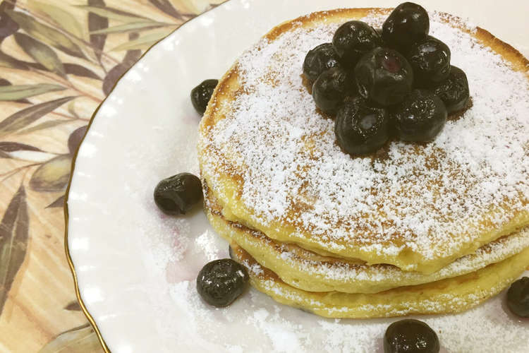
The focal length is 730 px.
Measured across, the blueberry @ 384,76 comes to 16 mm.
